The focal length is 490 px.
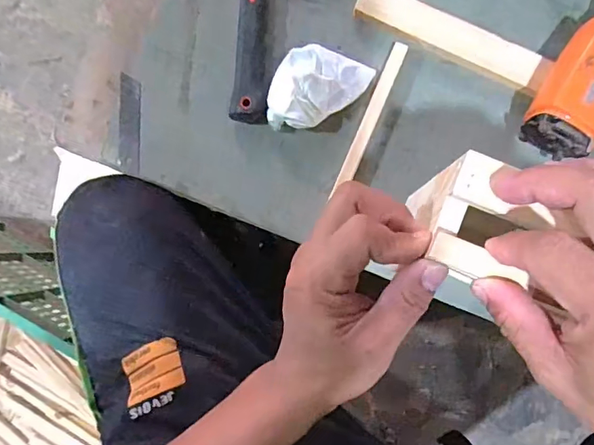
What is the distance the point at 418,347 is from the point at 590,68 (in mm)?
646

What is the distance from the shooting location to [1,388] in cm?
89.3

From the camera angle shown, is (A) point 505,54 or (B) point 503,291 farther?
(A) point 505,54

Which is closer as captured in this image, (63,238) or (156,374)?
(156,374)

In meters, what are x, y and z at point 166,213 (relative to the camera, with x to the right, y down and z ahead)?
(-0.110, -0.006, 0.442)

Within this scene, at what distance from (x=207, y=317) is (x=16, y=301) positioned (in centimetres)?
41.4

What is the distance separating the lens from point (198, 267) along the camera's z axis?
429 mm

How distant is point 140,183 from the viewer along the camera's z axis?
454 mm

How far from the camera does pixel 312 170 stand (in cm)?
45.6

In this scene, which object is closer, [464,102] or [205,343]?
[205,343]

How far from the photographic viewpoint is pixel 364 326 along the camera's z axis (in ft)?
0.845

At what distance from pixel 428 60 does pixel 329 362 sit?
1.042 ft

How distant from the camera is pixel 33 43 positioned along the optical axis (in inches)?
38.58

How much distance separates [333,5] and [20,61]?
74.3 centimetres

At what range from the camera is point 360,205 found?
0.269 metres

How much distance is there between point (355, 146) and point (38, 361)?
713 millimetres

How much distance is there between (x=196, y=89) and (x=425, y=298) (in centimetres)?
30.8

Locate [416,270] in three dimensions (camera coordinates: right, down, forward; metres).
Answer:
(0.063, 0.026, 0.252)

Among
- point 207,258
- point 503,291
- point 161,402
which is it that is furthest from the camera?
point 207,258

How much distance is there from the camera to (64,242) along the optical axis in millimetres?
450

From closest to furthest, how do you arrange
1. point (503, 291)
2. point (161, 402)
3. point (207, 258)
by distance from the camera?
1. point (503, 291)
2. point (161, 402)
3. point (207, 258)

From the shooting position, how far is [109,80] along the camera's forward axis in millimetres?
478

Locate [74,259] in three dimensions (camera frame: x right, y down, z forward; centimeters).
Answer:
(-18.5, 3.4, 44.1)
